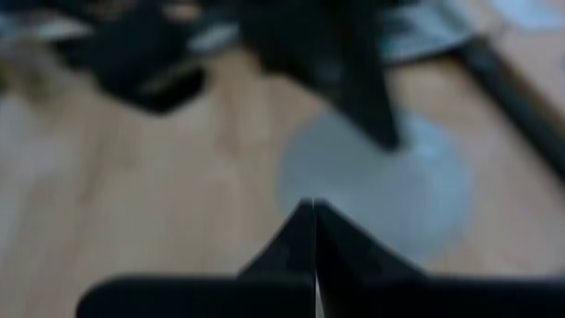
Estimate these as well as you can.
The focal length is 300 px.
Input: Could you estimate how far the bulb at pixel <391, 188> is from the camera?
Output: That's 326 millimetres.
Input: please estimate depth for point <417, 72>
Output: 441 millimetres or so.
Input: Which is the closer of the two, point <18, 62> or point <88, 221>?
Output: Point <88, 221>, by the look of it.
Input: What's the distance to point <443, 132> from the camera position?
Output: About 369 millimetres from the camera.
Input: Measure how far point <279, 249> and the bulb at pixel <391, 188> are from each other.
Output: Somewhere around 284 millimetres.
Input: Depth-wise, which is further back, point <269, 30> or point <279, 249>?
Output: Point <269, 30>, I'd say.
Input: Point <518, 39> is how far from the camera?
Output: 471 millimetres from the camera.
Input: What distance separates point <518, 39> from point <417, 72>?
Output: That's roughly 188 millimetres.
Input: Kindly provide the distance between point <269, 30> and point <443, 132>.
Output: I'd say 314 millimetres.
